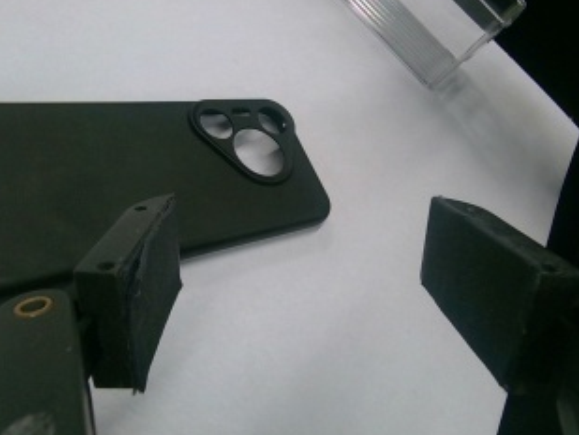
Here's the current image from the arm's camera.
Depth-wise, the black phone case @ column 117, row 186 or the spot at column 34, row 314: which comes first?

the spot at column 34, row 314

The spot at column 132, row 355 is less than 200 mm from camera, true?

yes

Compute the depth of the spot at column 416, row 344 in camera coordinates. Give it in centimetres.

21.8 cm

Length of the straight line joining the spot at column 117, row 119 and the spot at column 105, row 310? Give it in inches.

5.0 in

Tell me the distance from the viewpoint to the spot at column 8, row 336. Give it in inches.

2.3 in

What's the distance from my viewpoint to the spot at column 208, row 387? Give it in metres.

0.151 m

